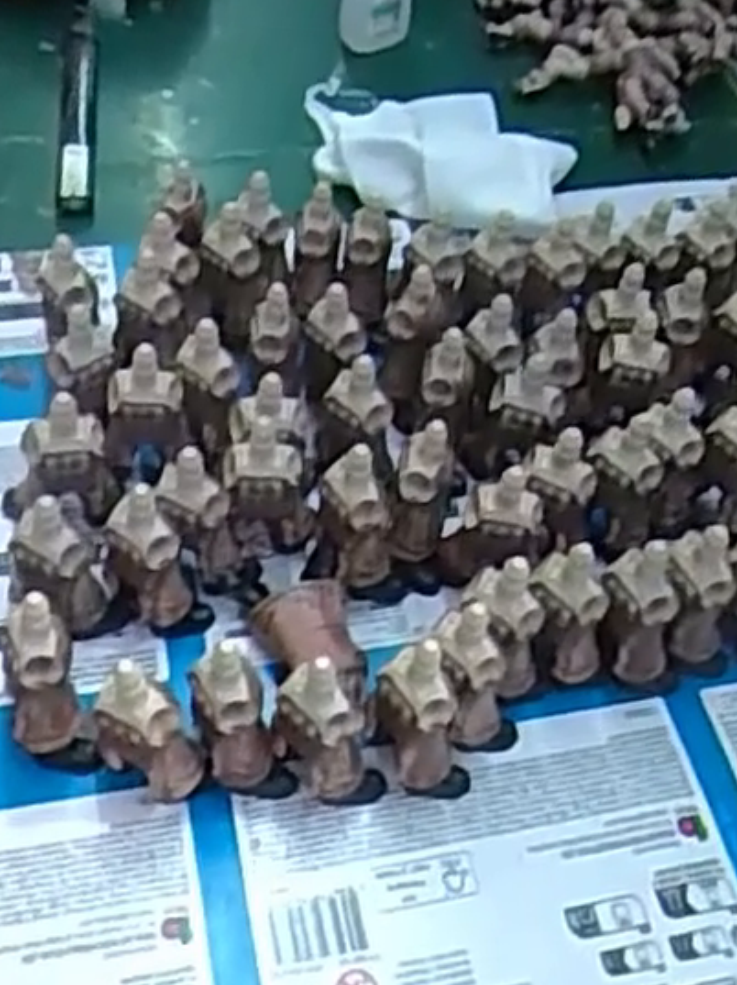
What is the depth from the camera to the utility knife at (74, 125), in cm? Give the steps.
Edges: (81, 9), (74, 217)
Physical size parallel to the image plane ≈ 9.3 cm
Apparent size = √((81 - 74)² + (217 - 9)²) = 208 px
Focal length ≈ 1220 px
Depth = focal length × physical size / apparent size = 1220 × 9.3 / 208 = 54.5 cm
